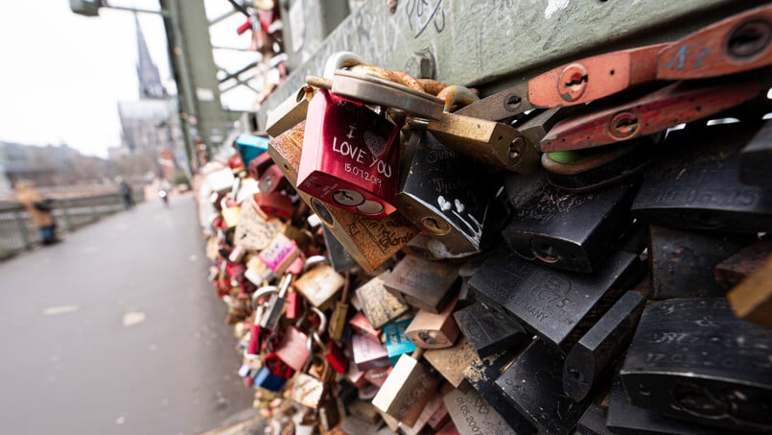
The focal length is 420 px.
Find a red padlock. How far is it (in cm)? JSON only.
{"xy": [349, 157], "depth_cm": 15.1}
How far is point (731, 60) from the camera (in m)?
0.108
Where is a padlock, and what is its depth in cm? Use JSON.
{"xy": [713, 367], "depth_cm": 11.0}
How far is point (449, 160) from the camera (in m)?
0.175
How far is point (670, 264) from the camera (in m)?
0.138
